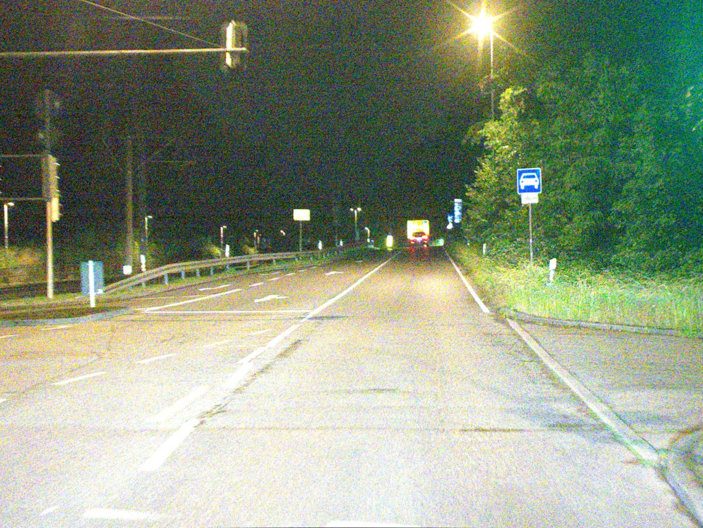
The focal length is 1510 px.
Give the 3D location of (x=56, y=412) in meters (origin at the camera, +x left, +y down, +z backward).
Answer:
(2.69, 1.35, -13.70)

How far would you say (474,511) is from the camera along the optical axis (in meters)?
8.78

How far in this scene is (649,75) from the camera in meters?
33.7

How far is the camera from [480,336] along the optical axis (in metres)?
24.9

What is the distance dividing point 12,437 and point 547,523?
510 cm

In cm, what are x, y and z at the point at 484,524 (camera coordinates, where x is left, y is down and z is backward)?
(-75, 145, -849)

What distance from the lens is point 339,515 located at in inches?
341

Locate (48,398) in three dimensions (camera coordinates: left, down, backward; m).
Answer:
(3.00, 1.32, -14.88)

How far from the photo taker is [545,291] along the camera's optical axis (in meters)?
28.7

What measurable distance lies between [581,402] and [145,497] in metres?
6.74

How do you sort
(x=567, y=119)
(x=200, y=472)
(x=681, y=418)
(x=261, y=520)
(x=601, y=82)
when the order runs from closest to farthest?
(x=261, y=520) → (x=200, y=472) → (x=681, y=418) → (x=601, y=82) → (x=567, y=119)

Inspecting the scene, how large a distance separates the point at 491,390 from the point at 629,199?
19.5m

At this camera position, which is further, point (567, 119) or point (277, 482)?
point (567, 119)

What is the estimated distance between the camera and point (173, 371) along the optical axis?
716 inches

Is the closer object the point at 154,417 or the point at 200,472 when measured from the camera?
the point at 200,472

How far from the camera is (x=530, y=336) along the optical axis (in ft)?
80.8

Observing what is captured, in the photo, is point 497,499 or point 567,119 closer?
point 497,499

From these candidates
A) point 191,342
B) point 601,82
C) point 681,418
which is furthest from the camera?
point 601,82

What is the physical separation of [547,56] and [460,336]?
21690 millimetres

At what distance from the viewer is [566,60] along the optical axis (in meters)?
44.5

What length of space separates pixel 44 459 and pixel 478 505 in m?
3.39

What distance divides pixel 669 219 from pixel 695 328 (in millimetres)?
8816

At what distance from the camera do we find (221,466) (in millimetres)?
10448
